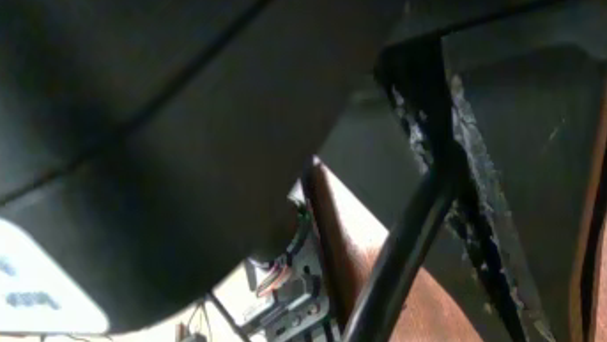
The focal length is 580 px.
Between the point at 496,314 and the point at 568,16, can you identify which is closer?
the point at 568,16

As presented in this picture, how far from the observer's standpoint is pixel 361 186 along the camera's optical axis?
10.1 cm

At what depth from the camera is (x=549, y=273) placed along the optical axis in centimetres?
9.0

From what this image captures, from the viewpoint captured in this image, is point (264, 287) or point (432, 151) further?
point (264, 287)

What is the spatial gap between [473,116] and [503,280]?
34 millimetres

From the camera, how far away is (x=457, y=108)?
0.082m

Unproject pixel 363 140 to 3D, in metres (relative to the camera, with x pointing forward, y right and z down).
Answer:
(0.096, 0.010, -0.005)

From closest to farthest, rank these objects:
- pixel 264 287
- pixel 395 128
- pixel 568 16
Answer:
1. pixel 568 16
2. pixel 395 128
3. pixel 264 287

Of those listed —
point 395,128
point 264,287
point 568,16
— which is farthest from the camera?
point 264,287

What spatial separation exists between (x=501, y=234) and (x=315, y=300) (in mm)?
386

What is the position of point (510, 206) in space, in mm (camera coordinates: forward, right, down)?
(85, 31, 5)

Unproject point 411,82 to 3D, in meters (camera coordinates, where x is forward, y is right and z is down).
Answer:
(0.088, 0.017, -0.014)

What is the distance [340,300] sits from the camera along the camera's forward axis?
18.87 inches

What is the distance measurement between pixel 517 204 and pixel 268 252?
1.408ft

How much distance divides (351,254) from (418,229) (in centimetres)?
41.6

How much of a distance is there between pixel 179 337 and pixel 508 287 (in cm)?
207.8

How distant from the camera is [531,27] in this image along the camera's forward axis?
7.4cm

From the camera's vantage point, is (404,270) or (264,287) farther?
(264,287)

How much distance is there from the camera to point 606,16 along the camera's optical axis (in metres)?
0.071

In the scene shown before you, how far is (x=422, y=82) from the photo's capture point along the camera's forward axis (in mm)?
87

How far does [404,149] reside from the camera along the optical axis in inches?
3.68

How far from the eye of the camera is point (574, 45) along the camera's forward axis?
72mm
